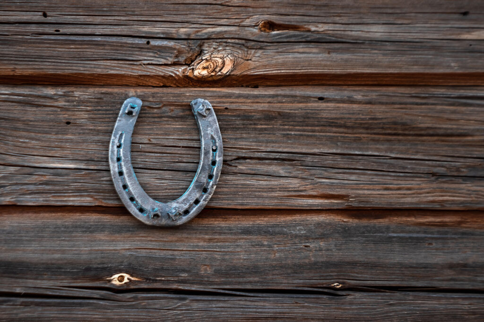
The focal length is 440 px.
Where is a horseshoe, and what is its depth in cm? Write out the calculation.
Pixel: (197, 184)
Edge pixels: (116, 190), (221, 143)
Size in the image = √((221 − 116)² + (190 − 143)²) = 115 px
True size ≈ 13.2 cm
Distance = focal length × true size ÷ size in the image = 440 × 13.2 ÷ 115 = 50.5 cm
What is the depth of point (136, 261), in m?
0.514
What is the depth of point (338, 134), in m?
0.524
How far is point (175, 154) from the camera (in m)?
0.517
